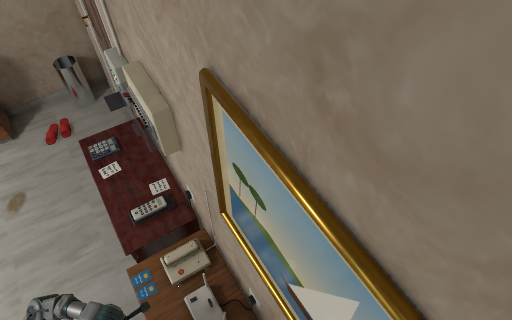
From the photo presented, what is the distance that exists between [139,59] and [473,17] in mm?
1350

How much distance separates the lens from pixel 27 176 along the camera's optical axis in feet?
9.70

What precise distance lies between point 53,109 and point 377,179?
12.443 ft

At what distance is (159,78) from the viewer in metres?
1.19

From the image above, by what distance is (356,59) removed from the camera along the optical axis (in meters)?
0.33

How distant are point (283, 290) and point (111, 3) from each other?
4.171ft

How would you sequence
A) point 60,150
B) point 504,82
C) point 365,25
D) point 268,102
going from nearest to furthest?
point 504,82 → point 365,25 → point 268,102 → point 60,150

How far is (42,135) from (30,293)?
1.51 meters

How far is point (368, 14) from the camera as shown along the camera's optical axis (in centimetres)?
29.0

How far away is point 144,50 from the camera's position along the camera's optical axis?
1212mm

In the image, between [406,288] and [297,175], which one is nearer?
[406,288]

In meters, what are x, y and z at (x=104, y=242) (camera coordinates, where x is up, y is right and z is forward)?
(-0.620, -1.139, 2.595)

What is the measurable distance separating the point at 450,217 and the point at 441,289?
0.334ft

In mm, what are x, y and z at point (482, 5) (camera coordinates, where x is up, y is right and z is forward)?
(95, 139, 211)

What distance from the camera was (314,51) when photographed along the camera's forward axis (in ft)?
1.23

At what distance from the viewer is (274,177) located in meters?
0.61

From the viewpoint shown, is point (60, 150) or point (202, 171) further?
point (60, 150)

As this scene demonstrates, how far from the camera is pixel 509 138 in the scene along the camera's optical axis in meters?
0.23

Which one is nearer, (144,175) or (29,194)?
(144,175)

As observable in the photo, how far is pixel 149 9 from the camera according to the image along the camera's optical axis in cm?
91.1

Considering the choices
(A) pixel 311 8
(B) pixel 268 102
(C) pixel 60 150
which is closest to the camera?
(A) pixel 311 8

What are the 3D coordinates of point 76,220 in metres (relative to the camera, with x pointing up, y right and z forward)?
(-0.474, -1.407, 2.705)

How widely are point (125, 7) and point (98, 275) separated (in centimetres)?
196.0
